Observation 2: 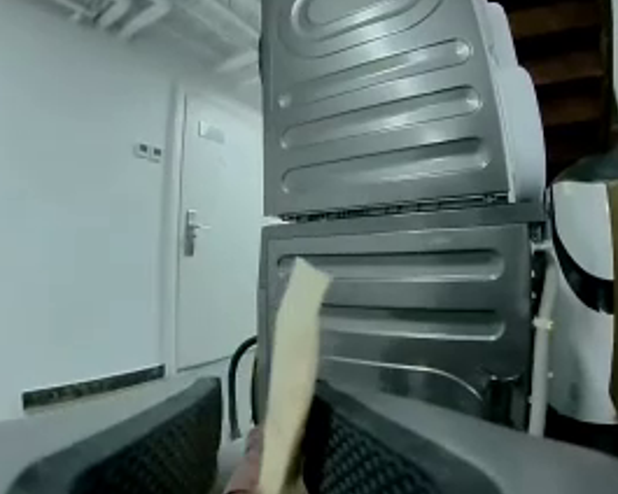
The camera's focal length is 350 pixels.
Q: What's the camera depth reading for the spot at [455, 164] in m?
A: 0.55
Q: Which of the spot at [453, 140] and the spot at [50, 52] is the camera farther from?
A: spot at [50, 52]
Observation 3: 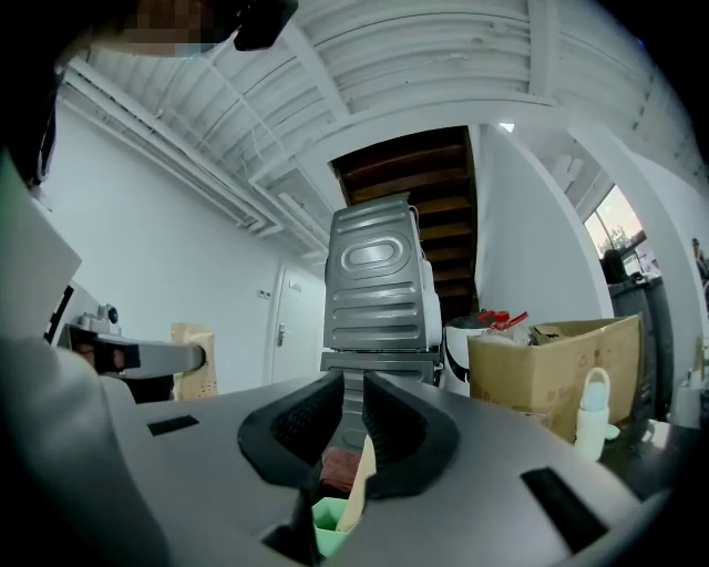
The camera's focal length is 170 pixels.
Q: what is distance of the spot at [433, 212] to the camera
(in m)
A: 1.46
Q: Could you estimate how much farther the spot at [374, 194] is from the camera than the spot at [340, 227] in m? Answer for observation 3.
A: 0.56
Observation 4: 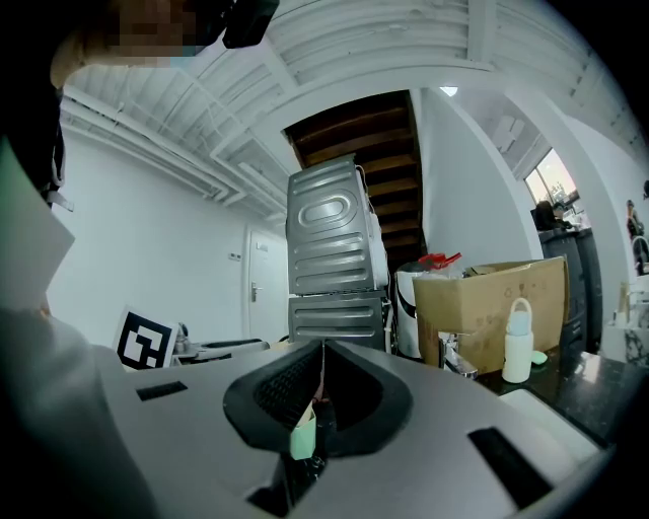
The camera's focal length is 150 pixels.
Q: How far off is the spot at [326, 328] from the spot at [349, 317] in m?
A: 0.13
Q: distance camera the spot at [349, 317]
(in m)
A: 0.70
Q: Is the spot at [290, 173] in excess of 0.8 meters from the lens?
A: yep
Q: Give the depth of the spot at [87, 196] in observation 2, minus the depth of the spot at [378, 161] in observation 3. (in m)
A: 0.40
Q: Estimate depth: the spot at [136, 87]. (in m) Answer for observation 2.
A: 1.93
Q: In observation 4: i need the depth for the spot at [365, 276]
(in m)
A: 0.70
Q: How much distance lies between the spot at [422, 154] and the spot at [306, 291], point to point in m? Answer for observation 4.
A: 1.82
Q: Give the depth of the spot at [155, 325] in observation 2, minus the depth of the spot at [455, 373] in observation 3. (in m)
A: 1.08
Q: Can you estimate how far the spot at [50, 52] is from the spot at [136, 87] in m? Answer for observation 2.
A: 0.59
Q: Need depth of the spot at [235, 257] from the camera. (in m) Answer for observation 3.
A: 1.72
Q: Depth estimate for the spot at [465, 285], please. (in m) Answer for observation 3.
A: 1.97
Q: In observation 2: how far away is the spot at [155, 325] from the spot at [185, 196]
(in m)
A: 0.89
